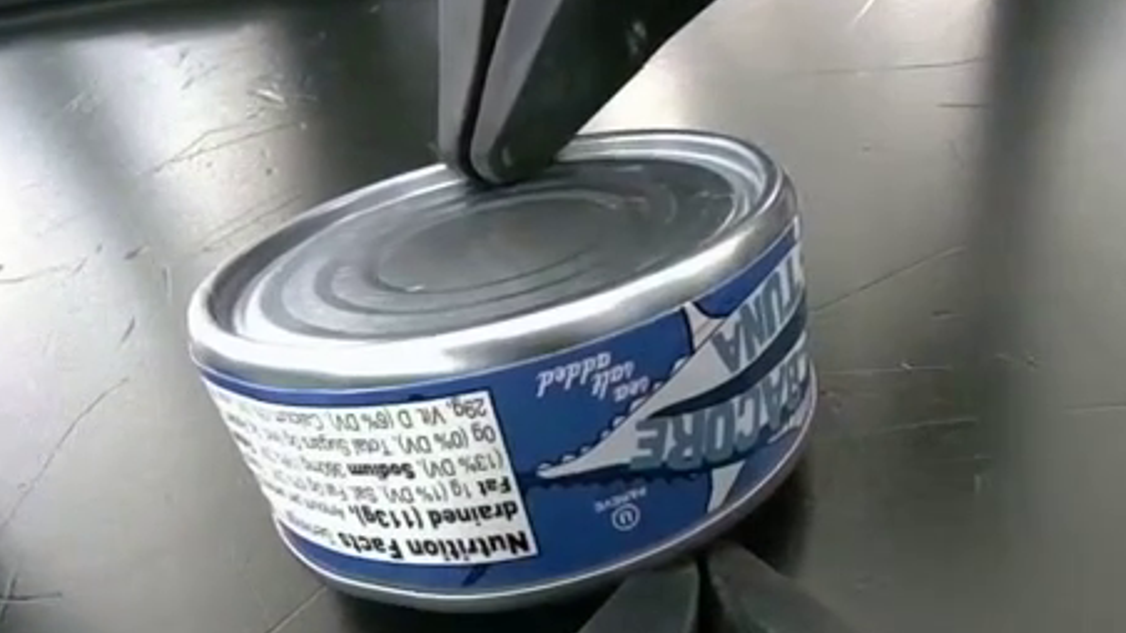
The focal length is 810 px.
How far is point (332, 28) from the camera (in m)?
0.318
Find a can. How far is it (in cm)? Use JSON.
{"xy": [506, 372], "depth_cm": 8.4}
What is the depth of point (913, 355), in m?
0.139
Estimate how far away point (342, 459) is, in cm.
9.1
